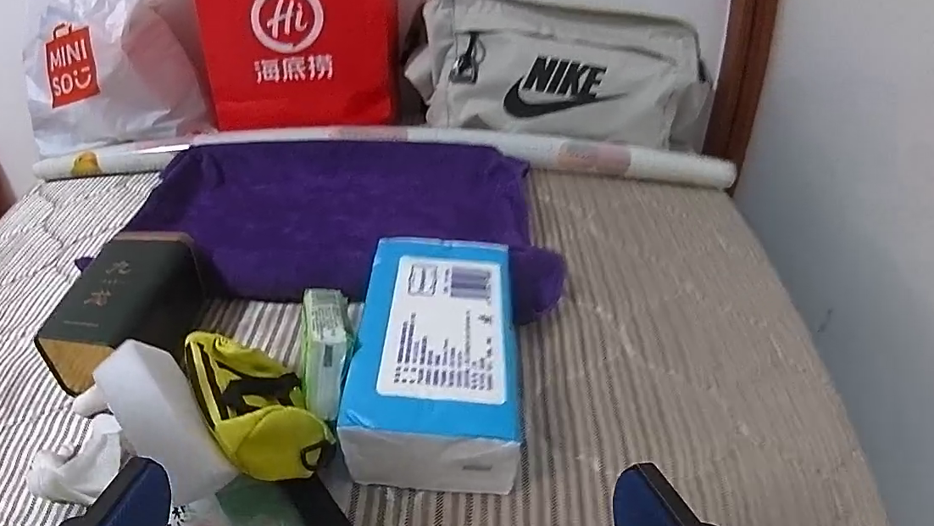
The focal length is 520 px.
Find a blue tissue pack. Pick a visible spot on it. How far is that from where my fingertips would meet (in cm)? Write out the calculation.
Where the fingertips would meet: at (398, 457), depth ≈ 12.9 cm
Blue tissue pack: at (431, 416), depth ≈ 24.6 cm
Forward = object depth - fingertip depth = 24.6 - 12.9 = 11.7 cm
Right of the fingertips ≈ 1.7 cm
Down from the fingertips ≈ 1.2 cm
Total distance = √(forward² + right² + down²) = √(11.7² + 1.7² + 1.2²) = 11.9 cm
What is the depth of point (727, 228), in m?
0.478
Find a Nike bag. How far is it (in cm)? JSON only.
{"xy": [497, 59], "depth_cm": 52.0}
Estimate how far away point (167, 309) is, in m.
0.335
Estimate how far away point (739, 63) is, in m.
0.564
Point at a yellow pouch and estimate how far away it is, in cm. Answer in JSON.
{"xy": [252, 404], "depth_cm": 27.1}
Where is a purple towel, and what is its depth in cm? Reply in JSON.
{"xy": [280, 221], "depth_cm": 47.4}
